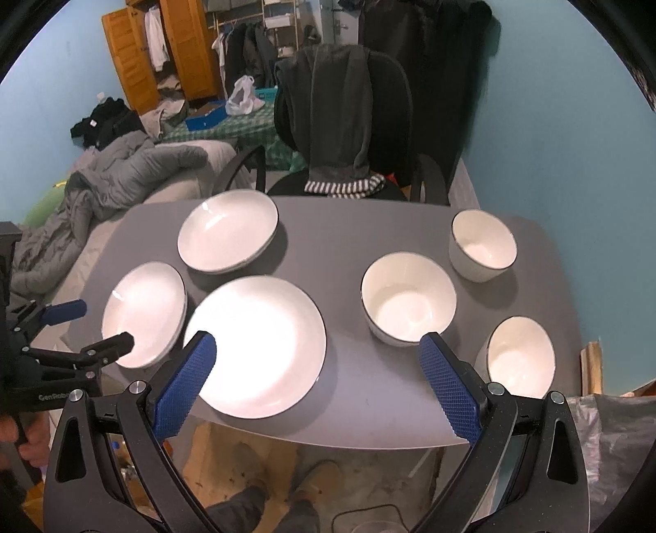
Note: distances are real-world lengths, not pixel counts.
How far apart, point to point, are pixel (196,162) and pixel (190,259)? -> 823mm
Pixel (229,156) vs pixel (196,162): is the first one farther from the camera? -> yes
I want to know how far pixel (190,259) is from the camera. -> 344mm
For this photo, is pixel (163,381) or pixel (131,225) closer to the camera? -> pixel (163,381)
Give the depth of pixel (300,281) relative to the camera. -> 345mm
what depth is pixel (454,164) at -> 987mm
